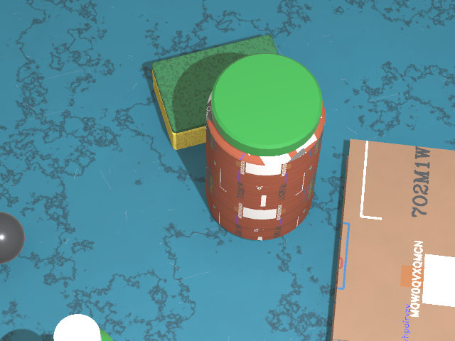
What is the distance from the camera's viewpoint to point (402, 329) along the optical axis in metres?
1.004

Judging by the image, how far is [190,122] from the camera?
1076 mm

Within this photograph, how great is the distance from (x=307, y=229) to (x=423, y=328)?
126 millimetres

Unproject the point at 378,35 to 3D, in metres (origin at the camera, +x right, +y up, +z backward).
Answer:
(0.127, 0.114, -1.157)

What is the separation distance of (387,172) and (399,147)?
0.082 ft

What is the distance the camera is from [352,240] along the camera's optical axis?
3.403 ft

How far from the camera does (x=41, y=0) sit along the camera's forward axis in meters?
1.168

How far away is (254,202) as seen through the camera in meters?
1.002

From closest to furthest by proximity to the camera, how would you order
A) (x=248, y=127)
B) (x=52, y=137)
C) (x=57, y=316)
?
(x=248, y=127) → (x=57, y=316) → (x=52, y=137)

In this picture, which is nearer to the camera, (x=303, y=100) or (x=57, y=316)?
(x=303, y=100)

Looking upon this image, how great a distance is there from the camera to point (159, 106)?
112.1 cm

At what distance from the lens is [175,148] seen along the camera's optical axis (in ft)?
3.608

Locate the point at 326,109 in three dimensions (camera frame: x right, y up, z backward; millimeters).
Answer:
(81, 50, -1123)

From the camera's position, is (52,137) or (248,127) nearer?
(248,127)

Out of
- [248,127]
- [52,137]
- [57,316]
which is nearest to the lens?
[248,127]

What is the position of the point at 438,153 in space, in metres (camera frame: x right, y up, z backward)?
(0.165, 0.014, -1.073)

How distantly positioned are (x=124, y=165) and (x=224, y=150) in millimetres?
162

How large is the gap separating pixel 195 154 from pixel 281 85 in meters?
0.164

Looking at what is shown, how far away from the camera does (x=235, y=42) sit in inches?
43.72

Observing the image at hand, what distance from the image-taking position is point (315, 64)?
1143 mm

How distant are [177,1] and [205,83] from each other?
0.364ft

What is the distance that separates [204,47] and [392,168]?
198 millimetres
